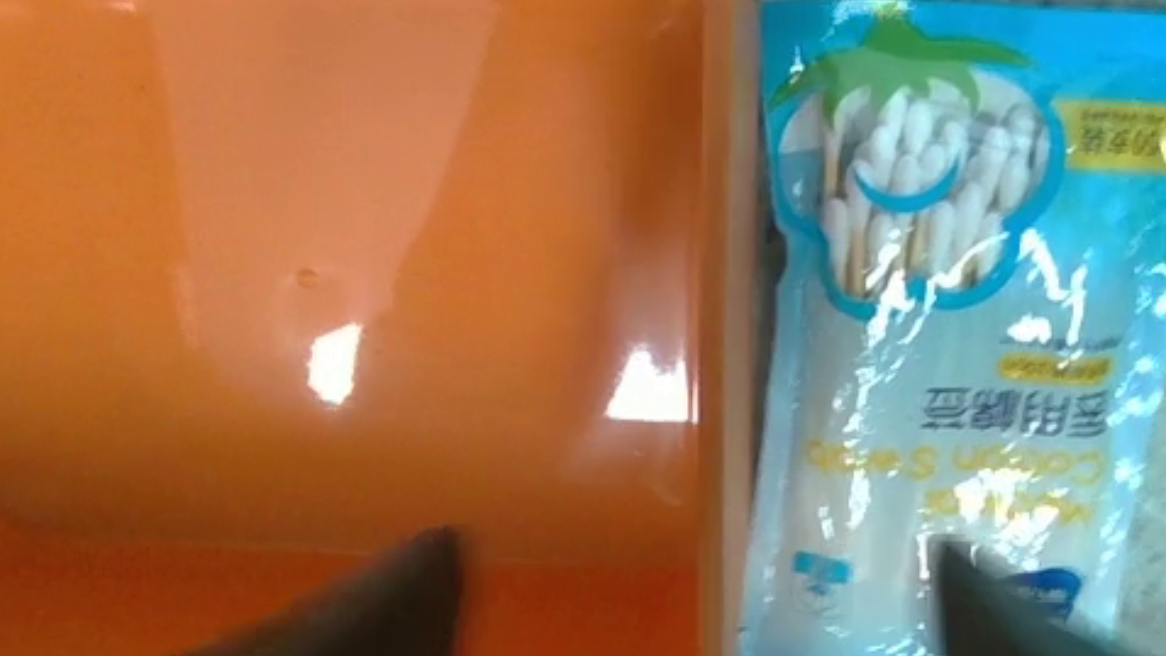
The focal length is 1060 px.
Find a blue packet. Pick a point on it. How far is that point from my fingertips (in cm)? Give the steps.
Where the fingertips would meet: pixel (695, 559), depth ≈ 14.9 cm
Blue packet: pixel (989, 135), depth ≈ 21.2 cm
Ahead = object depth - fingertip depth = 21.2 - 14.9 = 6.3 cm
Right of the fingertips ≈ 5.7 cm
Down from the fingertips ≈ -7.8 cm
Total distance = √(ahead² + right² + down²) = √(6.3² + 5.7² + (-7.8)²) = 11.5 cm
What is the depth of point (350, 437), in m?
0.259
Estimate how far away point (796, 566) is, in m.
0.255
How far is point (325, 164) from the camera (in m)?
0.236
